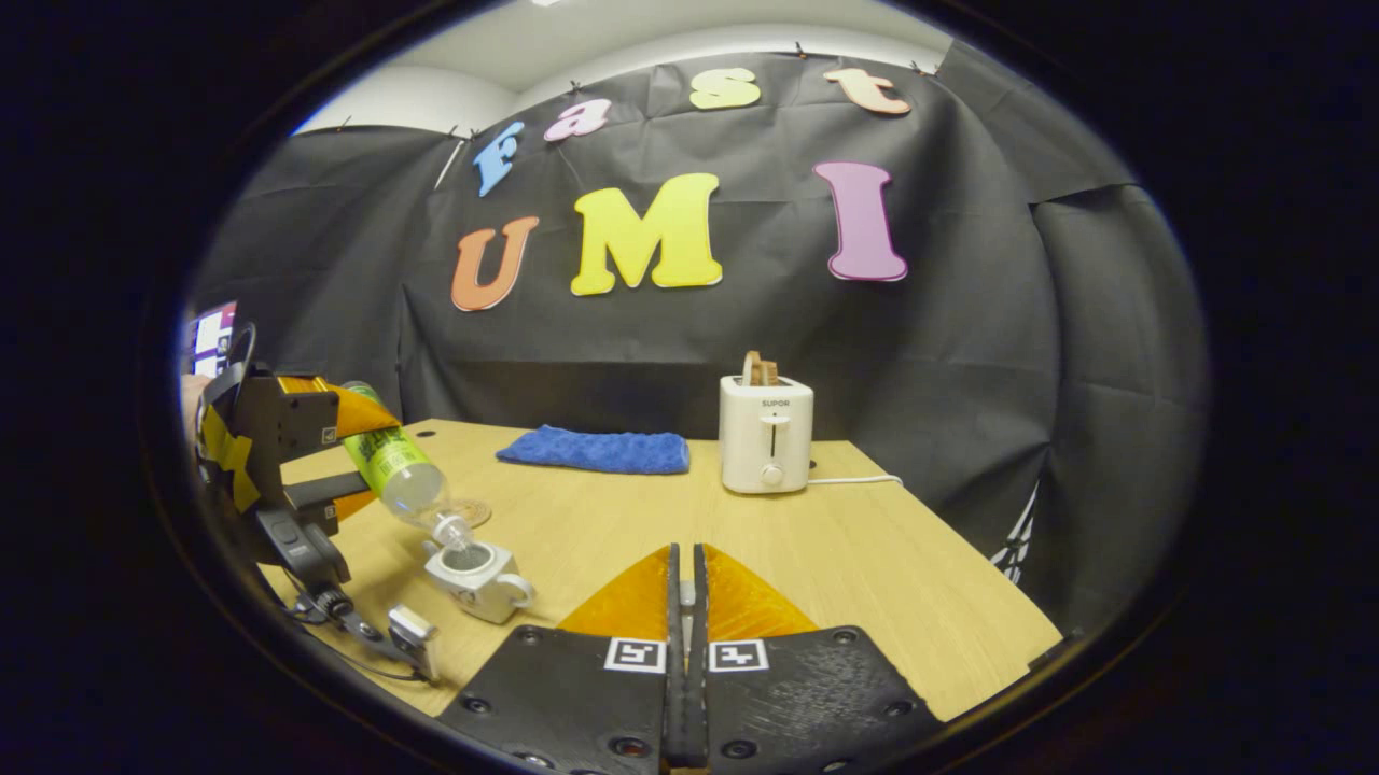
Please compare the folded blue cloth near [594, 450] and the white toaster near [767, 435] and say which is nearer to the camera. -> The white toaster
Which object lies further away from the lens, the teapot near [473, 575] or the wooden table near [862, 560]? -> The wooden table
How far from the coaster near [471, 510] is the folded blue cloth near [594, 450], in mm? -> 266 mm
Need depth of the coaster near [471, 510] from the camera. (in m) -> 0.347 m
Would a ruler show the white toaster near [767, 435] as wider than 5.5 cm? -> Yep
